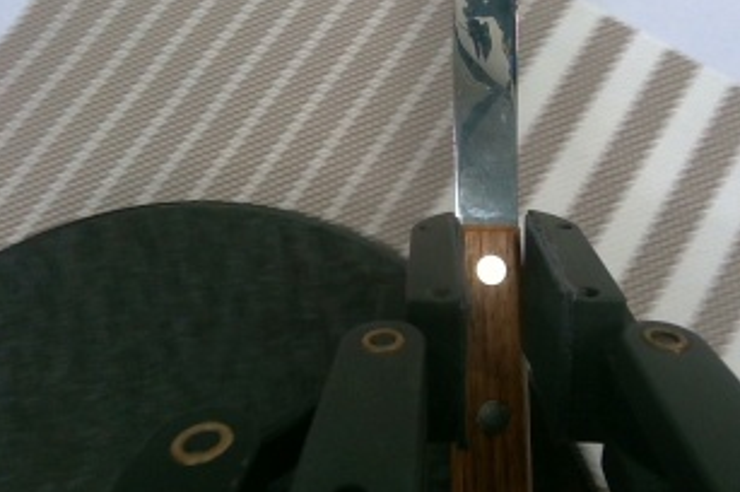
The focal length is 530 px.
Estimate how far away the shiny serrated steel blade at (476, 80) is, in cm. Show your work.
Real size ≈ 1.2 cm
Edge pixels: (454, 80), (514, 80)
Size in pixels = 514 - 454 = 60 px
Distance from the camera = focal length * real size / size in pixels = 530 * 1.2 / 60 = 10.6 cm
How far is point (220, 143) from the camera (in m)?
0.161
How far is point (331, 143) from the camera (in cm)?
16.0
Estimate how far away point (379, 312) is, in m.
0.130
